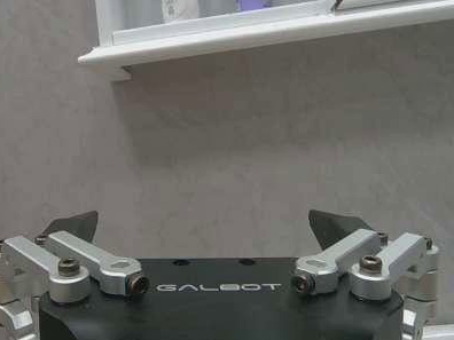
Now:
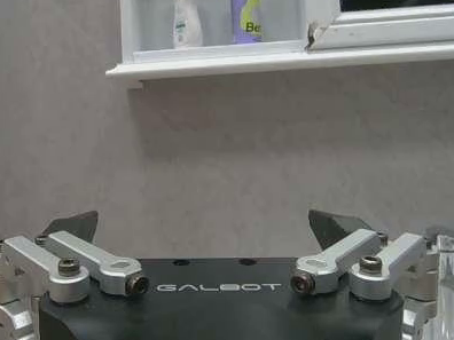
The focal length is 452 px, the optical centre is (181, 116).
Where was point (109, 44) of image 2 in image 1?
[85, 28]
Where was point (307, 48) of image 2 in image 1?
[335, 8]
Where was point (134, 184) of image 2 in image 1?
[127, 198]
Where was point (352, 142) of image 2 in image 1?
[394, 127]
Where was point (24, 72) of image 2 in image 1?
out of view
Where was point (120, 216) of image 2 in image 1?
[113, 238]
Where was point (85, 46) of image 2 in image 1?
[58, 33]
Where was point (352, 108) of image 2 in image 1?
[391, 85]
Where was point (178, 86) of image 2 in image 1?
[173, 73]
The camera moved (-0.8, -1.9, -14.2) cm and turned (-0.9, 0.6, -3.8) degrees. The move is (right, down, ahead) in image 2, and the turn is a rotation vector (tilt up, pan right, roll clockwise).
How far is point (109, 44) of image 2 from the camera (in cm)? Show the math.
In image 1: (85, 28)
Lens distortion: small
With the camera's turn undone = (85, 28) rotated by (0.9, -0.6, 3.8) degrees = (86, 14)
Disparity in y = 14 - 44 = -30 px
Pixels from centre = 14 - 116 = -102 px
Depth = (focal length * move down - pixels from centre * move ahead) / disparity = (452 * (-1.9) - (-102) * (-14.2)) / (-30) = (-858.8 - 1448.4) / (-30) = -2307.2 / (-30) = 76.9 cm
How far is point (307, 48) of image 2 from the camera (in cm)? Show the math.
In image 1: (335, 8)
Lens distortion: small
With the camera's turn undone = (335, 8) rotated by (0.9, -0.6, 3.8) degrees = (337, 11)
Disparity in y = 11 - 48 = -37 px
Pixels from centre = 11 - 116 = -105 px
Depth = (focal length * move down - pixels from centre * move ahead) / disparity = (452 * (-1.9) - (-105) * (-14.2)) / (-37) = (-858.8 - 1491) / (-37) = -2349.8 / (-37) = 63.5 cm
